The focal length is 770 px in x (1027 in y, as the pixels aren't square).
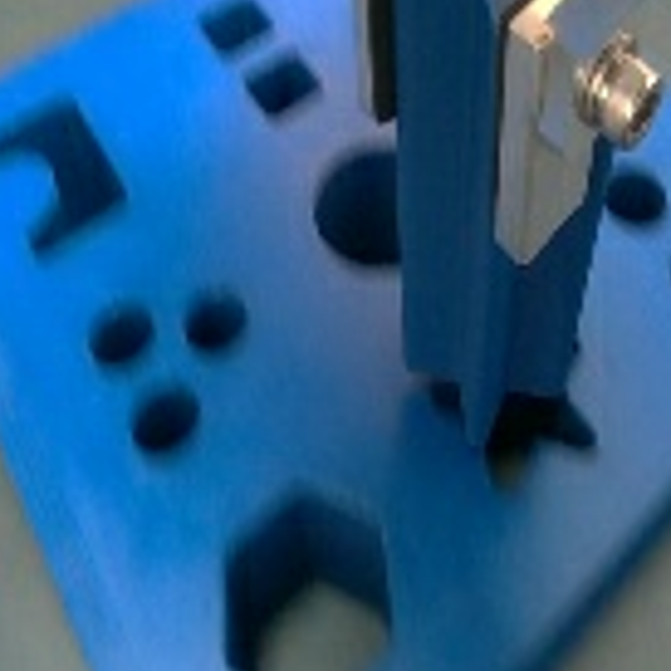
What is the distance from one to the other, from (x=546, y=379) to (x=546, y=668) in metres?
0.062

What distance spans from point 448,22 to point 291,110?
0.543 feet

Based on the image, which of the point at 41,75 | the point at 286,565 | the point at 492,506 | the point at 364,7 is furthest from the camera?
the point at 41,75

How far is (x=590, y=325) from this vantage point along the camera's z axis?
0.217m

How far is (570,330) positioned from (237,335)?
106 millimetres

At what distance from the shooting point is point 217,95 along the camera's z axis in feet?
0.891

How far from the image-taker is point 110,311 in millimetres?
232

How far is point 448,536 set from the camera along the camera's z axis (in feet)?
0.631

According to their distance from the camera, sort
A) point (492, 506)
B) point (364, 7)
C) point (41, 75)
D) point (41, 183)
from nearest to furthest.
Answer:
1. point (364, 7)
2. point (492, 506)
3. point (41, 183)
4. point (41, 75)

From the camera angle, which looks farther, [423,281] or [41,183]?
[41,183]

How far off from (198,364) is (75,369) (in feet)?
0.110

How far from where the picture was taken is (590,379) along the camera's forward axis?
0.209 meters

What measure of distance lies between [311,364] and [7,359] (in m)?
0.085

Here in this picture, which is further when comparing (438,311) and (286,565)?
(286,565)

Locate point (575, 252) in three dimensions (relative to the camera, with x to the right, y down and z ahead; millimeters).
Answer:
(52, -14, 161)

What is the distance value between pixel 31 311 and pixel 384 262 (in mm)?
121

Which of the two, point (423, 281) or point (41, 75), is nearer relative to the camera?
point (423, 281)

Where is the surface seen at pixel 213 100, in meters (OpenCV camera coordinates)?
(-0.042, -0.062, 0.270)

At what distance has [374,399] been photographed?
0.693ft

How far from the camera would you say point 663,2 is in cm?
35.9

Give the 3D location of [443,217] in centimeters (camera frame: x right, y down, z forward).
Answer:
(2.3, -1.9, 16.0)

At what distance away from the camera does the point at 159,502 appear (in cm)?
20.3

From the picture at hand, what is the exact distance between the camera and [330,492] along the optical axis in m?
0.200
